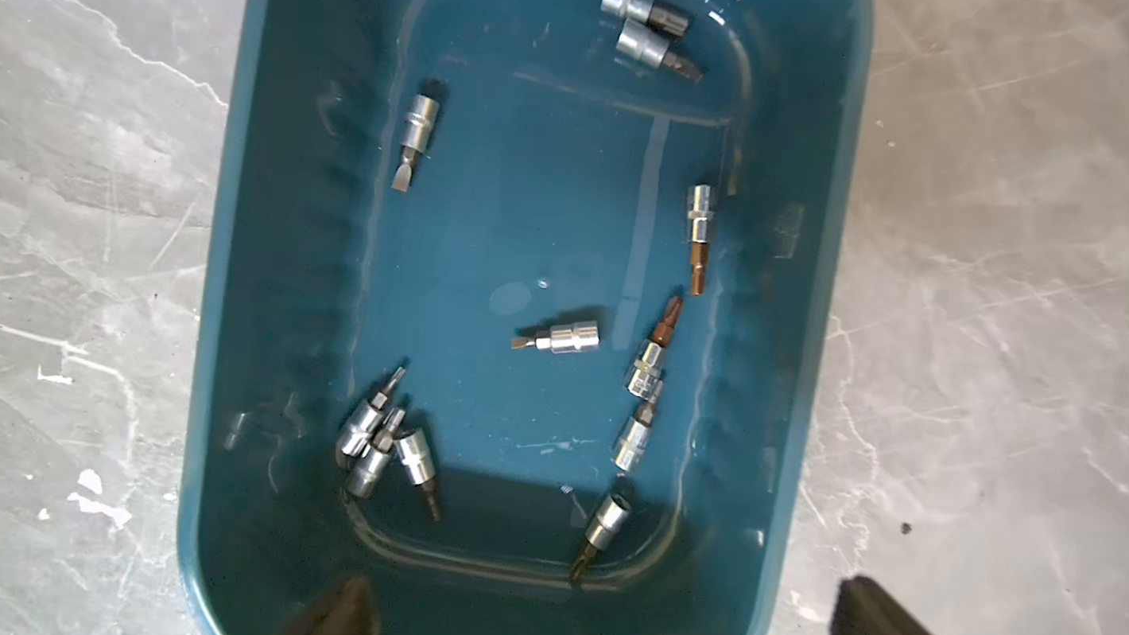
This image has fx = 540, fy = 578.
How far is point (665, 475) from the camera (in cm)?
21.0
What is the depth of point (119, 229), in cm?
20.4
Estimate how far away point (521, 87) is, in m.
0.20
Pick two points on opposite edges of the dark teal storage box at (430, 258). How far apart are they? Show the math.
True size ≈ 16.5 cm
Edge pixels: (214, 225), (825, 319)
Size in the image = √((825 - 214)² + (319 - 225)²) = 618 px
